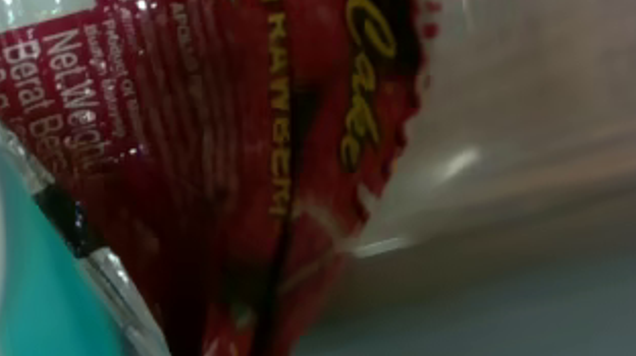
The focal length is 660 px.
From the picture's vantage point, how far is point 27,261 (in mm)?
217

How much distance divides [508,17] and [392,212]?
7.0 centimetres

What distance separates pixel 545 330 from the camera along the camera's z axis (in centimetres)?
23.8

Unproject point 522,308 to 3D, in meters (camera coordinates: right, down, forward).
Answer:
(0.067, 0.044, 0.236)

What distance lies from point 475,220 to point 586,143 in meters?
0.041

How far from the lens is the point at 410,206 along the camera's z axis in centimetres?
22.7

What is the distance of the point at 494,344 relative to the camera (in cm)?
23.8

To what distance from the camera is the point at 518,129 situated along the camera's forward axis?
8.92 inches

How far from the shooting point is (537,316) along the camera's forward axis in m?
0.237

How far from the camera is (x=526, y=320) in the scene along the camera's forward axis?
0.778ft

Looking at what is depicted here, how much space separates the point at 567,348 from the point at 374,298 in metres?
0.068

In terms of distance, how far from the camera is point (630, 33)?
0.225m

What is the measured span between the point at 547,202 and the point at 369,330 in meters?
0.071

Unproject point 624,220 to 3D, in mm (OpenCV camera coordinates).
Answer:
(97, 14, 234)

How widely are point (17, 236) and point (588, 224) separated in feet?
0.625

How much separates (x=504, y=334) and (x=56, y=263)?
156 mm

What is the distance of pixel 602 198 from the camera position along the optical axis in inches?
9.14

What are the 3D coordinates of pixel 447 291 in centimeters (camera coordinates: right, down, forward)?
(4.2, 3.9, 23.3)
